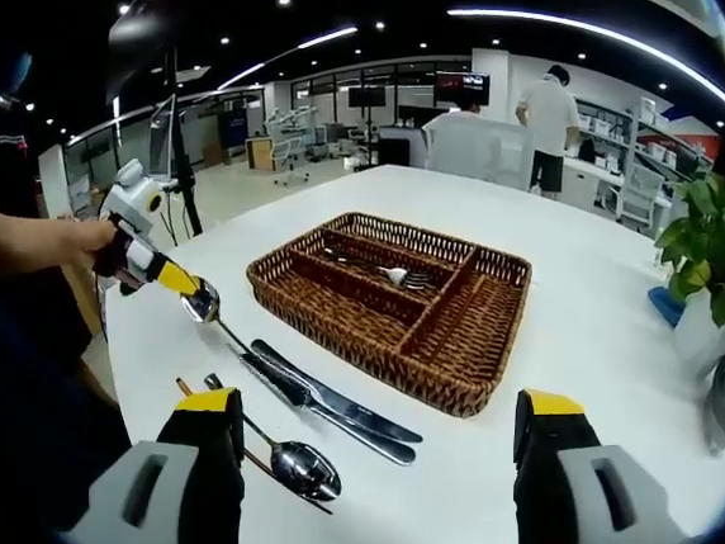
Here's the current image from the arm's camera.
Is pixel (x=440, y=325) nearer than 14 cm to the camera or not? Write 1 for yes and 0 for no. Answer: 0
What's the z-distance of pixel (x=483, y=422) from the camera? Answer in a sentence. Answer: It's about 20.8 cm away.
What's the depth of pixel (x=254, y=448) in this frame? Tell me briefly. Answer: 19.8 cm, roughly.
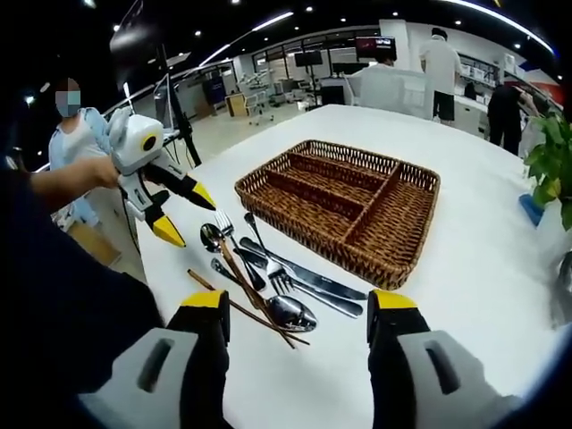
Is pixel (x=365, y=257) nearer than 33 cm to the camera or not? Write 1 for yes and 0 for no. Answer: 1
What's the z-distance of pixel (x=255, y=89) from the camera? Answer in a sentence. Answer: It's about 392.1 cm away.
What's the depth of pixel (x=209, y=129) in this frame? Tell me briefly. Answer: 424.6 cm, roughly.
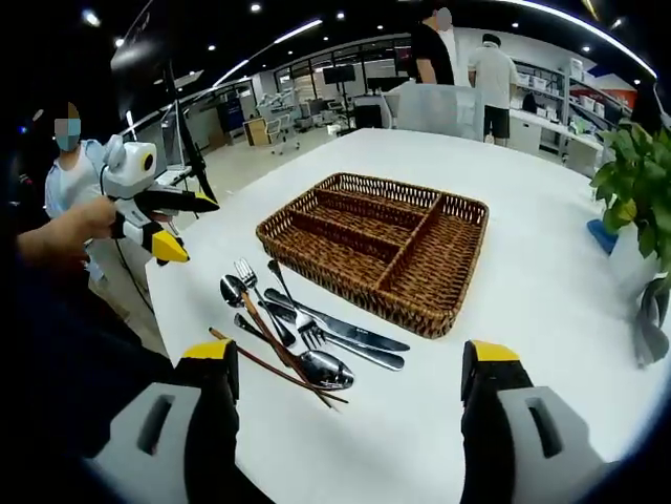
Is pixel (x=492, y=167) nearer than 140 cm to the camera or not? Write 1 for yes and 0 for no. Answer: 1
What's the z-distance of pixel (x=322, y=374) from the camera? Answer in a sentence. Answer: It's about 21.6 cm away.
What's the depth of pixel (x=408, y=429) in this frame? Tell me briefly. Answer: 15.8 cm, roughly.
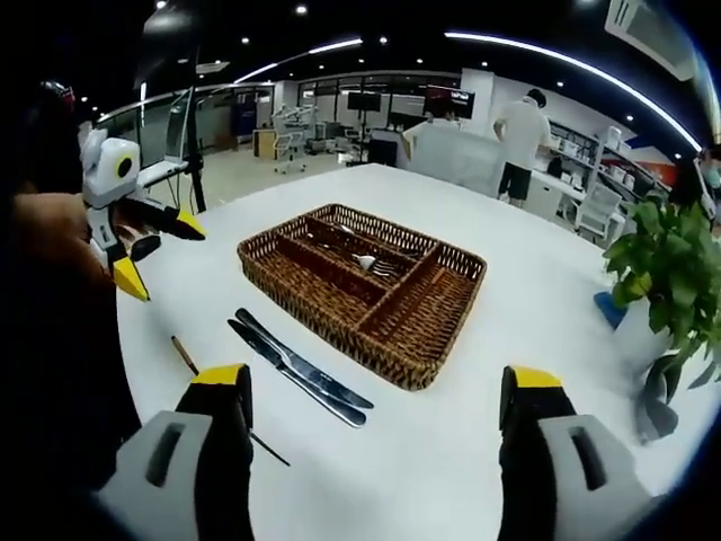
Is pixel (x=293, y=453) nearer than 7 cm to the camera or not? Write 1 for yes and 0 for no. Answer: 0
What's the z-distance of pixel (x=466, y=206) from the camera? Answer in a sentence. Answer: It's about 80.1 cm away.
What's the depth of pixel (x=392, y=433) in this frame? Tell me briefly. Answer: 19.5 cm, roughly.
